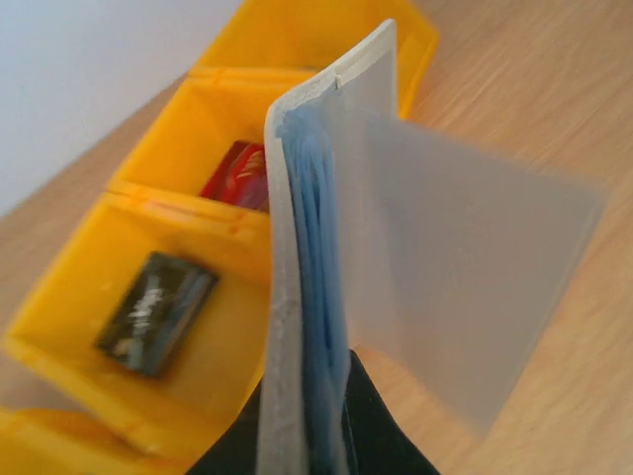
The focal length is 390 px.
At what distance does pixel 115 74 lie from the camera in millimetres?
429

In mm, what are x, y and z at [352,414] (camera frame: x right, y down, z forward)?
(7, 30, 65)

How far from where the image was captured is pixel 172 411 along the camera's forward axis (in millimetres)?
229

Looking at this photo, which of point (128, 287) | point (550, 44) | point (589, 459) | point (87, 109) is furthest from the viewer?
point (87, 109)

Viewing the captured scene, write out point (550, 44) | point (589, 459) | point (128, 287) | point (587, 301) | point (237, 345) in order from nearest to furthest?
point (589, 459)
point (587, 301)
point (237, 345)
point (128, 287)
point (550, 44)

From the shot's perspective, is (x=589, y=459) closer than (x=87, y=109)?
Yes

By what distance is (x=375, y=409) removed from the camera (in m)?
0.07

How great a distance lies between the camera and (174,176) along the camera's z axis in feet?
1.05

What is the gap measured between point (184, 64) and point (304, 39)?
0.17 m

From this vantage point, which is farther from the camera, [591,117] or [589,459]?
[591,117]

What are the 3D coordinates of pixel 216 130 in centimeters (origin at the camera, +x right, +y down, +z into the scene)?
(-8.8, -9.5, 35.1)

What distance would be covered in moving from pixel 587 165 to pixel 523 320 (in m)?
0.13

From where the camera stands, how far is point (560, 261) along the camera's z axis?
0.24 metres

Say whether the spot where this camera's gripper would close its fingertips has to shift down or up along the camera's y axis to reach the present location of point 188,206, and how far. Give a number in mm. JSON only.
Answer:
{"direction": "up", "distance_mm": 52}

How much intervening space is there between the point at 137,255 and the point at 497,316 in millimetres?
262

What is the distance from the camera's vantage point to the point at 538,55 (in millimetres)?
333

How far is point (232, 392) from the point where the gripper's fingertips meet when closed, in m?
0.19

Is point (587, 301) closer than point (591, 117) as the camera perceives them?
Yes

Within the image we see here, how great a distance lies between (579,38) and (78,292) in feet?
1.47

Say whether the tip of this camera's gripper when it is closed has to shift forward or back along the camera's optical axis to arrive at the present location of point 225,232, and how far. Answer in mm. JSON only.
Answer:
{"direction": "forward", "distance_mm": 134}

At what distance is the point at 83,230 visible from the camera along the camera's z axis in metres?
0.27

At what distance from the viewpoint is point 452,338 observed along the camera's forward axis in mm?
230

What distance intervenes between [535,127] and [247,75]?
0.745ft

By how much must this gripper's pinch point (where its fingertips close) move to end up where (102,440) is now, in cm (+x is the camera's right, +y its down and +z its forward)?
(-10.7, 7.0, 9.7)

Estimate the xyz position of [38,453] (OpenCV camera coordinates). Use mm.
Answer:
(-141, 112, 197)

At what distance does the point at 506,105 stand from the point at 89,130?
43.7 cm

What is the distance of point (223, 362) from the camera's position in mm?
272
